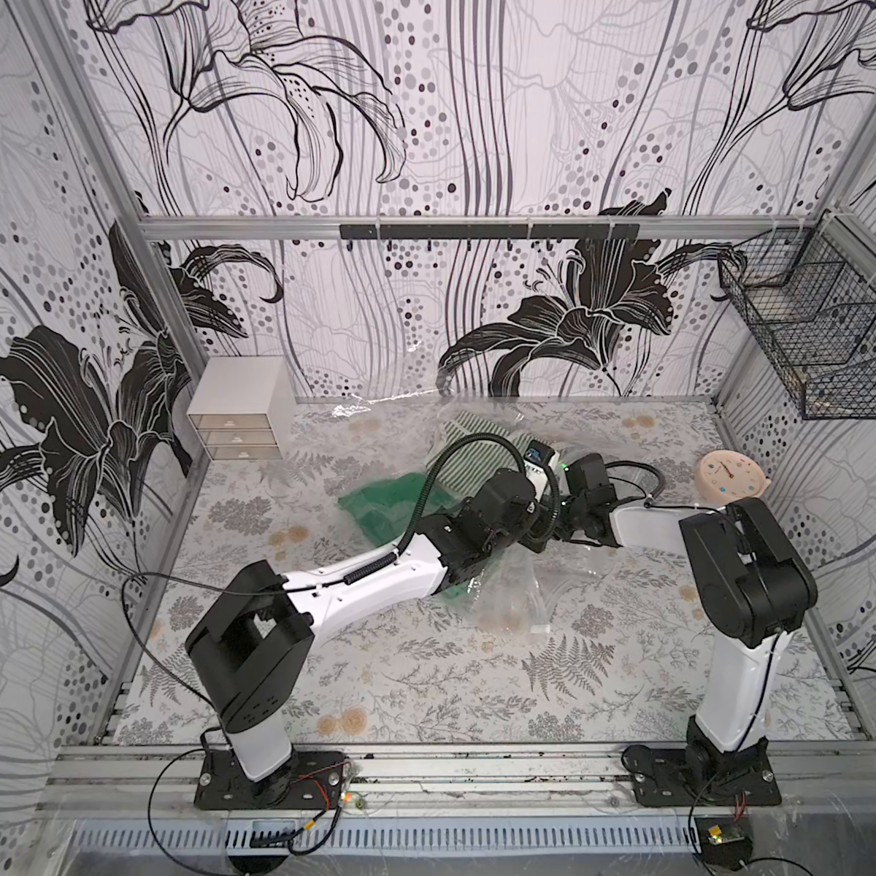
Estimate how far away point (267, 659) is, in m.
0.439
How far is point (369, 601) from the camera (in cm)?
52.5
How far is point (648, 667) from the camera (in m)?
0.854
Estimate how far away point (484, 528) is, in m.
0.627
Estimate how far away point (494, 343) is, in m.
1.171
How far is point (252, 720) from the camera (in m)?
0.479
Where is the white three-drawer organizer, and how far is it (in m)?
(241, 407), 1.025 m
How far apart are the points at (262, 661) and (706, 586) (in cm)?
44.0
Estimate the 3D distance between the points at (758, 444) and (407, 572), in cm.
94.0
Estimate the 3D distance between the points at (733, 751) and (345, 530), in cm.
68.6
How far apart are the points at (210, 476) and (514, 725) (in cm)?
75.1
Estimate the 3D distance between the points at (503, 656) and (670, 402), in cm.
72.4
